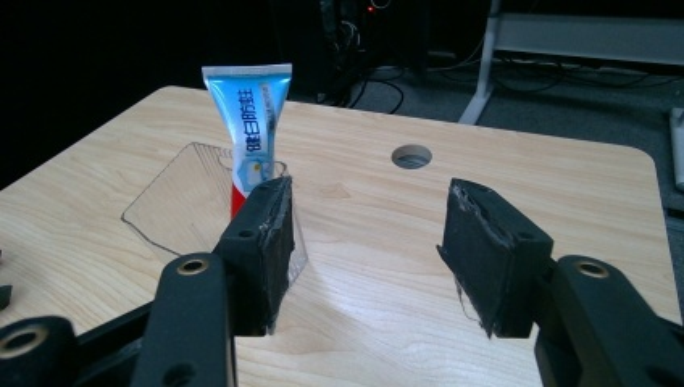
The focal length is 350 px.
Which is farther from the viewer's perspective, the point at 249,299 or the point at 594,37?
the point at 594,37

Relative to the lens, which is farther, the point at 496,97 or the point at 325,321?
the point at 496,97

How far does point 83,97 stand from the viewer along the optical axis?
891mm

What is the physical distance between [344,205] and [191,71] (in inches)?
43.60

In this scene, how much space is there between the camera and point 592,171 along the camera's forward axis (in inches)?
14.86

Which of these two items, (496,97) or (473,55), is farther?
(473,55)

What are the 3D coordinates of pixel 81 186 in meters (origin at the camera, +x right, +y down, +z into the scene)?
(-0.369, -0.010, 0.494)

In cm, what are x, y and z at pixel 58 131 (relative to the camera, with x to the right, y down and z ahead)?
(-68.5, -15.0, 84.3)

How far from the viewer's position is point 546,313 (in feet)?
0.230

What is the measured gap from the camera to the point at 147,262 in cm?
37.5

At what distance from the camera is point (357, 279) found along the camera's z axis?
32.3 centimetres

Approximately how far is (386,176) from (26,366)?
15.12 inches

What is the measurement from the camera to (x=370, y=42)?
6.117ft

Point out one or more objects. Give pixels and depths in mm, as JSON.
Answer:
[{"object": "box", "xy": [173, 200], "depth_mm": 307}, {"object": "tube", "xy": [250, 128], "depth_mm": 233}]

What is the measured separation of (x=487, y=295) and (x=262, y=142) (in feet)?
0.619

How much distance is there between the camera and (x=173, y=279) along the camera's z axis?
6.3 centimetres

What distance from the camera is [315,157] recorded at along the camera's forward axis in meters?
0.465

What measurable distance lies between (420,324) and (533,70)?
1896 mm
